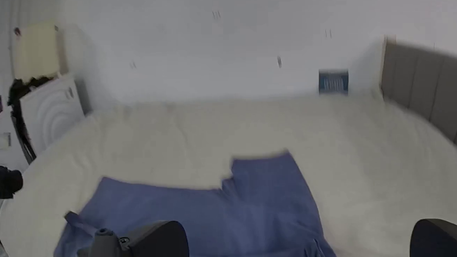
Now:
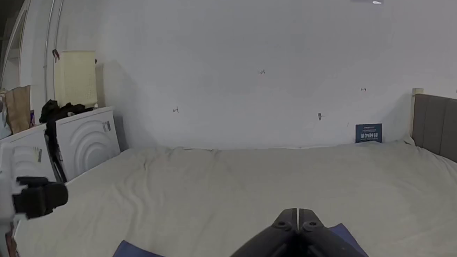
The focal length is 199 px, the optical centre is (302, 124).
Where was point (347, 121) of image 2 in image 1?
[309, 67]
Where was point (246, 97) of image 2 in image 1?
[201, 44]
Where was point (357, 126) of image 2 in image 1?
[321, 73]
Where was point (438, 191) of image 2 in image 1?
[401, 150]
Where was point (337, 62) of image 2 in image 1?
[300, 4]
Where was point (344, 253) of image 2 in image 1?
on the gripper
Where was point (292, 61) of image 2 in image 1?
[250, 3]
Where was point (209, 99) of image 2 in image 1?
[163, 49]
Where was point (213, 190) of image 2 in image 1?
[158, 146]
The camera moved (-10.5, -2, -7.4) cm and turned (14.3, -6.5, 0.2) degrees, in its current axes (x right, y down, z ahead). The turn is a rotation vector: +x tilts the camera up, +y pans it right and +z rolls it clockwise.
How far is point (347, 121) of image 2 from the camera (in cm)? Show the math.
Match in image 1: (309, 67)
Lens distortion: small
Corrected for the turn = (309, 67) rotated by (-14.3, 6.5, -0.2) degrees = (331, 118)
Disparity in x = 331 - 347 = -16 px
Pixels from centre = 331 - 302 = 29 px
Depth = (focal length * move right - pixels from centre * move ahead) / disparity = (199 * (-10.5) - 29 * (-7.4)) / (-16) = (-2089.5 - (-214.6)) / (-16) = -1874.9 / (-16) = 117.2 cm
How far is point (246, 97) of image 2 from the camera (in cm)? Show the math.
Match in image 1: (201, 44)
Lens distortion: too large to triangulate
Depth by eye ~ 117.1 cm
